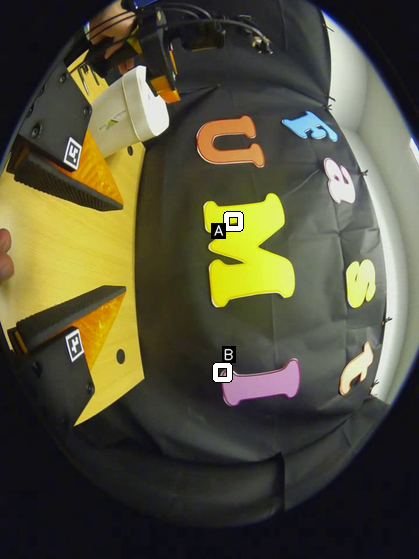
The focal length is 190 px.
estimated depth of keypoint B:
59.3cm
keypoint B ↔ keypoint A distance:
52.5cm
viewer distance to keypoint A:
61.2cm
